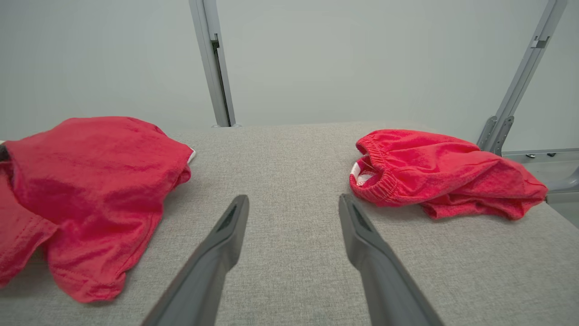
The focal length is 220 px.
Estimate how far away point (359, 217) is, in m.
0.088
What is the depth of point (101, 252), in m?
0.165
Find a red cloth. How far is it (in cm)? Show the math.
Position in the image: (99, 169)
Edge pixels: (82, 301), (102, 117)
Size in pixels = √((102 - 82)² + (301 - 117)²) = 185 px
True size ≈ 15.4 cm
Depth = focal length · true size / size in pixels = 220 · 15.4 / 185 = 18.3 cm
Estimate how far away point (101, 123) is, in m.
0.201
